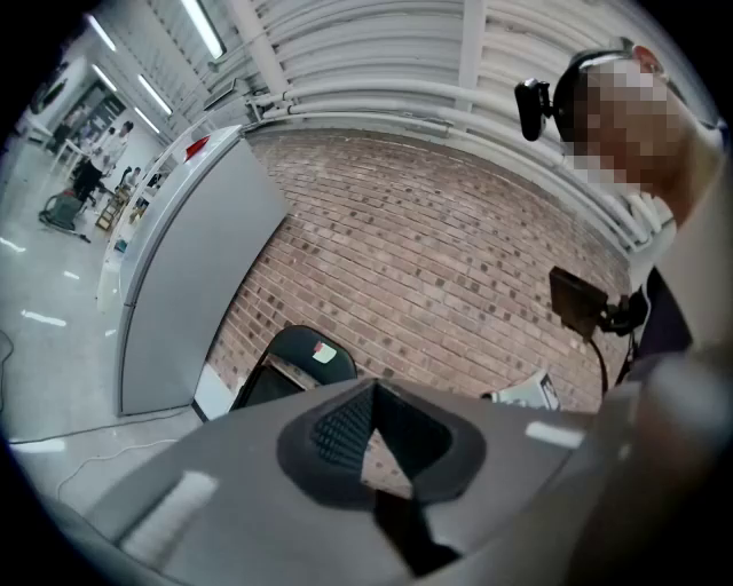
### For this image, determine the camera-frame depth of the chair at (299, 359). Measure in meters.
0.721m, roughly.

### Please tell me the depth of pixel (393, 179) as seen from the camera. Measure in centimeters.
The depth is 98.1cm.

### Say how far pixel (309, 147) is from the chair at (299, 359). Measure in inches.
About 67.7in apart.

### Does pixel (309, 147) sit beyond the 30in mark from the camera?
yes

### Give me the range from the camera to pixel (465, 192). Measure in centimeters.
The camera is 89.0cm from pixel (465, 192).

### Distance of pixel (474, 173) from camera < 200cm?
yes

